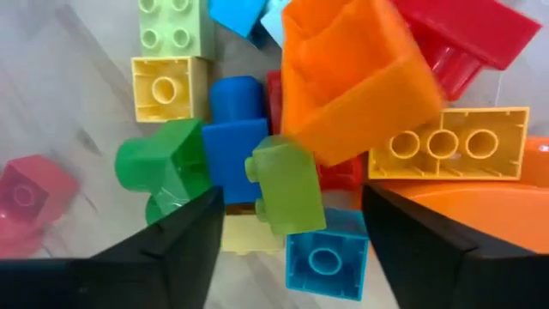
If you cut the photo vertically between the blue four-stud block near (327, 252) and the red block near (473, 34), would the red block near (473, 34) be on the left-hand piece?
No.

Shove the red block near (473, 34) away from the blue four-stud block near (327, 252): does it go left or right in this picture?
Right.

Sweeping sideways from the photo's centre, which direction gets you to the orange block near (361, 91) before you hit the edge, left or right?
Right.

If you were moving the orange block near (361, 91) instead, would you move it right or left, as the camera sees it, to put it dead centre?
Left.

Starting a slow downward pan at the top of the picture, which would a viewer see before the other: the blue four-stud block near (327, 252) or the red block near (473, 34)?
The red block.

